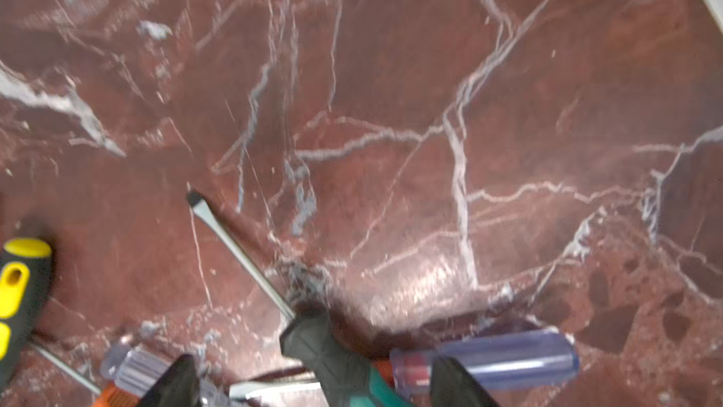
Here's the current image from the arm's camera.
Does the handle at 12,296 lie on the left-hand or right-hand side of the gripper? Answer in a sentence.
Aligning the TCP with the handle at 12,296 requires a shift to the left.
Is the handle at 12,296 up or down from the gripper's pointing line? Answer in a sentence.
In the gripper's frame, the vertical direction toward the handle at 12,296 is down.
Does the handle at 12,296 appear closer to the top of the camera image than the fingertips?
Yes.
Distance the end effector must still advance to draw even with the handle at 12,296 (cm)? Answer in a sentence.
In the pointing direction, the distance still to close between the jaws and the handle at 12,296 is 5.8 cm.
